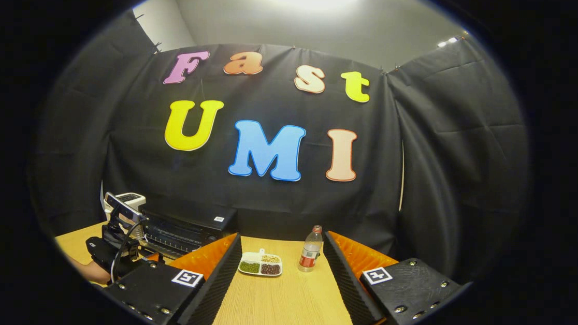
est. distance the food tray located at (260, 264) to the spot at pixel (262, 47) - 51.6 inches.
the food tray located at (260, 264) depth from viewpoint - 18.9 inches.
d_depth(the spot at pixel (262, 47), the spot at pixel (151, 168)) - 6.0 inches.
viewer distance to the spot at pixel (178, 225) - 15.9 inches.
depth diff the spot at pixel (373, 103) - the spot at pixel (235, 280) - 18.8 inches.
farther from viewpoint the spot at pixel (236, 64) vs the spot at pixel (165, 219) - The spot at pixel (236, 64).
